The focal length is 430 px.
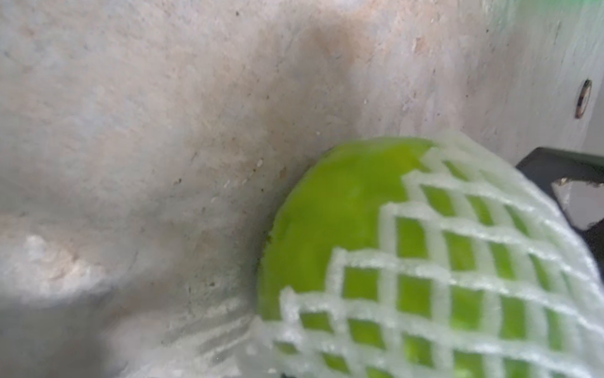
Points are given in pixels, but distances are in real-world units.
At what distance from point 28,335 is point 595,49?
55.6 cm

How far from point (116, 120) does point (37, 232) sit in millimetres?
24

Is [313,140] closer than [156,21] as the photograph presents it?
No

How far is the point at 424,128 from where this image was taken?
0.643 ft

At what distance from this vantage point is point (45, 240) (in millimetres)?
73

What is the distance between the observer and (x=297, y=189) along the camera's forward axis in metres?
0.118

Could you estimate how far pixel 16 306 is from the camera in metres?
0.072

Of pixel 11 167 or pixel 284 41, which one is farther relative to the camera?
pixel 284 41

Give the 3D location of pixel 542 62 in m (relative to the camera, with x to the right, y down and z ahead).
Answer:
(0.166, -0.086, 0.331)

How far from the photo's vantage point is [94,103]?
0.072m

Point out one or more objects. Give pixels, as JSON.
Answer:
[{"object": "white foam net", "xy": [509, 251]}]

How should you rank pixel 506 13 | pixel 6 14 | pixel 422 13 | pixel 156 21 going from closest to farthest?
1. pixel 6 14
2. pixel 156 21
3. pixel 422 13
4. pixel 506 13

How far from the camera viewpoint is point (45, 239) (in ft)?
0.239

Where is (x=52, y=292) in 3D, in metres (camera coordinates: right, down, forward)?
(-0.048, 0.019, 0.077)

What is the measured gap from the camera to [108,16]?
70 millimetres

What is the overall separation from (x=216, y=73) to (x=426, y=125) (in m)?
0.126

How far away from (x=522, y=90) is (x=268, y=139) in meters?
0.252

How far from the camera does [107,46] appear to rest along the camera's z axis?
7.1 cm
